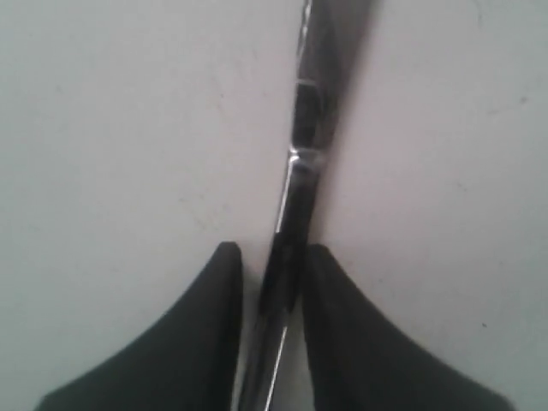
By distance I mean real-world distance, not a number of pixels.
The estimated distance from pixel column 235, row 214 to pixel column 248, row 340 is 4.0 cm.
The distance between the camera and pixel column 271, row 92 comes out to 11.6 cm.
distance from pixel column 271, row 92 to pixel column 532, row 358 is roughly 11.3 cm
